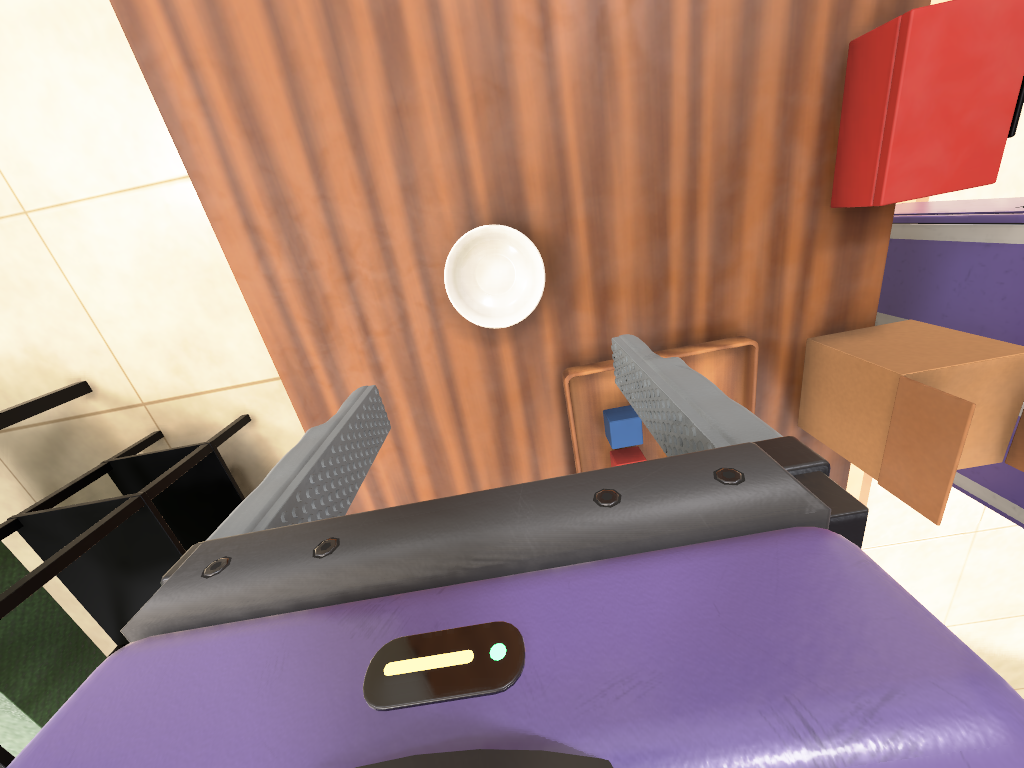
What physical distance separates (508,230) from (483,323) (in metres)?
0.093

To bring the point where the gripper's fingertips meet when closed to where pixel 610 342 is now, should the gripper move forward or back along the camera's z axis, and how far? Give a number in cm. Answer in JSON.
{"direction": "forward", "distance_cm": 27.1}

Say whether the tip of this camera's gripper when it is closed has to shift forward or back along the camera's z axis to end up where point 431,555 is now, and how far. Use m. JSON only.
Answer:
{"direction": "back", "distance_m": 0.123}

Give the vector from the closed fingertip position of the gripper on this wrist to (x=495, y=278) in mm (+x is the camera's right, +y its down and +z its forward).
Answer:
(-11, -113, 233)

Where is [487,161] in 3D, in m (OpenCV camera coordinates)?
(-0.024, -0.218, 0.382)

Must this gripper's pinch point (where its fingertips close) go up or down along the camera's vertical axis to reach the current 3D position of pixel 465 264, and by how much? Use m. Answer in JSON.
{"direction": "up", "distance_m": 0.125}

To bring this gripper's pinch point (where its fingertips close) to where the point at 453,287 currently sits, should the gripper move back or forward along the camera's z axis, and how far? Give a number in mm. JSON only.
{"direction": "forward", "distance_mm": 214}

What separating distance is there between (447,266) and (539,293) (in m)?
0.094

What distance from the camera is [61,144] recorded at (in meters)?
1.026

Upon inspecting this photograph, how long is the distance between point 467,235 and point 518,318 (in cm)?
9.4

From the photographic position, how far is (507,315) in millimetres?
418

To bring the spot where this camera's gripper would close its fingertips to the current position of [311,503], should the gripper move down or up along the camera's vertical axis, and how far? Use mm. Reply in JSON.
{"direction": "down", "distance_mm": 36}

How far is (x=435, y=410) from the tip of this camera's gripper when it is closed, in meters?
0.313

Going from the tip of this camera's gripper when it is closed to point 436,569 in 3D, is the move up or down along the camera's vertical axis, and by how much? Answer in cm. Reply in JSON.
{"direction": "down", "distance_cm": 2.8}

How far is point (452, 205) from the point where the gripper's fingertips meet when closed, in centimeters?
28.3

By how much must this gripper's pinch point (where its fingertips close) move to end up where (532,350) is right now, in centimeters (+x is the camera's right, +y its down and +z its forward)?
(3.1, -3.9, 27.2)

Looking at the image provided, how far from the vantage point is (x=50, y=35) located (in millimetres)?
941

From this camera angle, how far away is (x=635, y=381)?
151mm

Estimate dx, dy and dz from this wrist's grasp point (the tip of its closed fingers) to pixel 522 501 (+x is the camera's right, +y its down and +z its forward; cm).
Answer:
(0.9, 2.1, -11.5)

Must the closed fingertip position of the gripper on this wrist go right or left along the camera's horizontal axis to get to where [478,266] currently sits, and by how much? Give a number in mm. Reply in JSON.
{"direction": "left", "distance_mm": 28}
